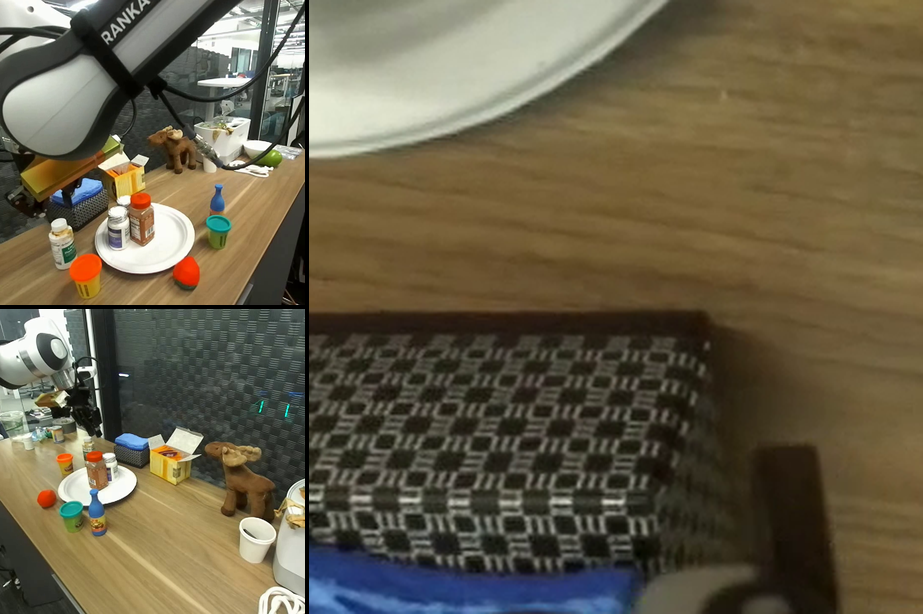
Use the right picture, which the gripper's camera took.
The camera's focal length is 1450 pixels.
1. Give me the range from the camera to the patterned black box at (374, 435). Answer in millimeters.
Approx. 251 mm.
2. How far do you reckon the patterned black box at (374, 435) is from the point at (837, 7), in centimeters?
Approx. 10.7 cm.
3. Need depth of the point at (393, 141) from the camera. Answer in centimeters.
Approx. 25.2 cm.
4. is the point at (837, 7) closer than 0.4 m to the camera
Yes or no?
Yes.
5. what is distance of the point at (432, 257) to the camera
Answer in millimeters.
Approx. 286 mm.
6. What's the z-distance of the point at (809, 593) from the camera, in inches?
Approx. 5.0 in.
